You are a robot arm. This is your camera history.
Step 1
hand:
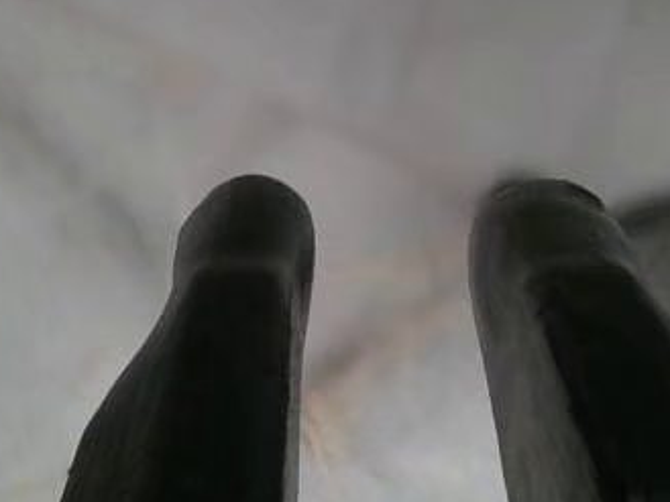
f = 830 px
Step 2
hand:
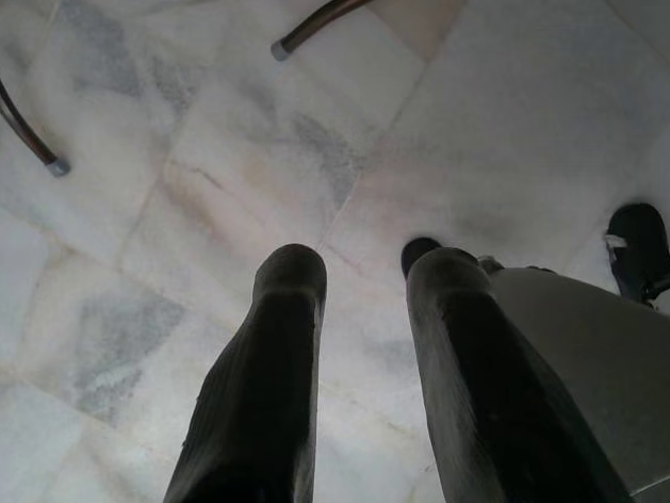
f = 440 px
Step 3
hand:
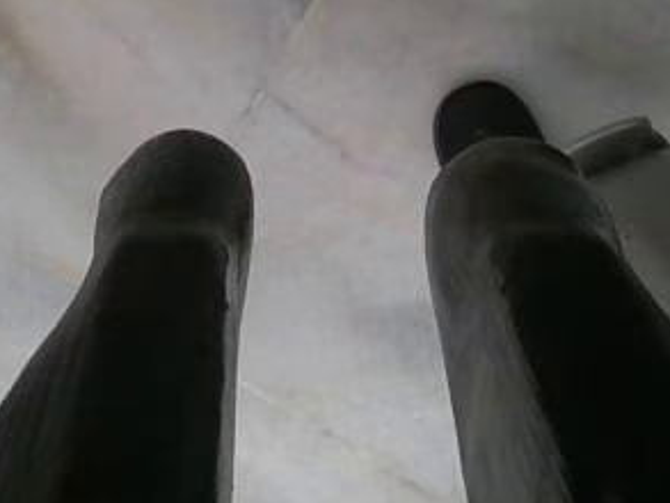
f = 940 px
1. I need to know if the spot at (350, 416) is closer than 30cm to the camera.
No.
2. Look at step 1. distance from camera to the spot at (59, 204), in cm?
65.4cm.
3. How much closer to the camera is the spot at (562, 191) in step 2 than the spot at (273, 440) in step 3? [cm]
9.3cm.
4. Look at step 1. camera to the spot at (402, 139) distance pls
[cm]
61.0cm.
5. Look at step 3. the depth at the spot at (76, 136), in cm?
63.0cm.
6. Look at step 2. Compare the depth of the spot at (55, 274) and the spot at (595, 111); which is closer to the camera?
The spot at (595, 111).
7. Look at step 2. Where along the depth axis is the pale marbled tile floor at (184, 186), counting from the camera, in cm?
64.7cm.
